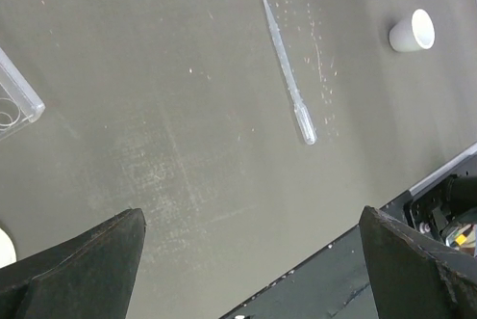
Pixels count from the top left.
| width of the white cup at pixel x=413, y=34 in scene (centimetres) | 5 |
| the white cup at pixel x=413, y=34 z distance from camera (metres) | 0.42 |
